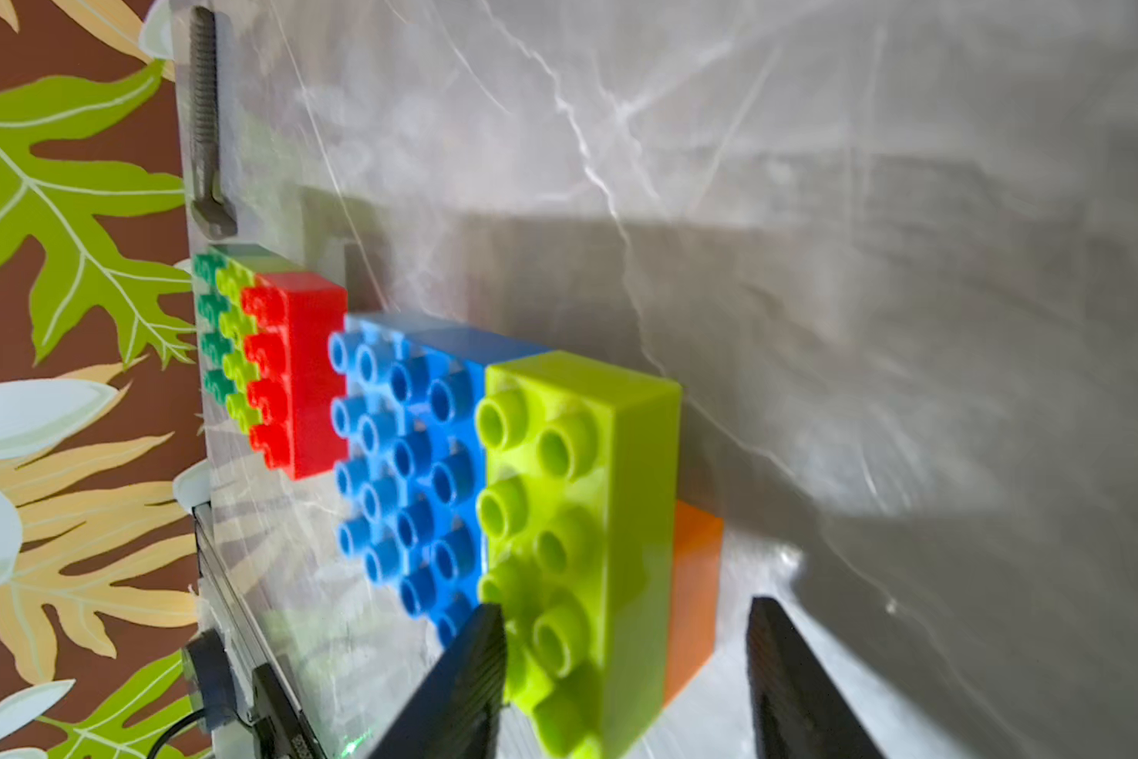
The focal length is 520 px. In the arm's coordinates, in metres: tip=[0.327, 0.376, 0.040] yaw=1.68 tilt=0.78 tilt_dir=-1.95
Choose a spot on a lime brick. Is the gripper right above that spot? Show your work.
Lime brick: at (580, 517)
Where the gripper would land: (615, 633)
Offset right in the picture ≈ 0.001 m
Offset up in the picture ≈ 0.025 m
Picture right, in the arm's axes = (cos(yaw), sin(yaw)) = (cos(1.68), sin(1.68)) = (-0.109, 0.994)
Picture up, in the arm's axes = (-sin(yaw), cos(yaw)) = (-0.994, -0.109)
Move = offset right × picture right + offset up × picture up = 0.001 × (-0.109, 0.994) + 0.025 × (-0.994, -0.109) = (-0.025, -0.002) m
New position = tip + move = (0.327, 0.376) + (-0.025, -0.002) = (0.302, 0.374) m
Length of the move = √((-0.025)² + (-0.002)²) = 0.025 m
Lined up (within 0.02 m)? 0.025 ≥ 0.02, so no
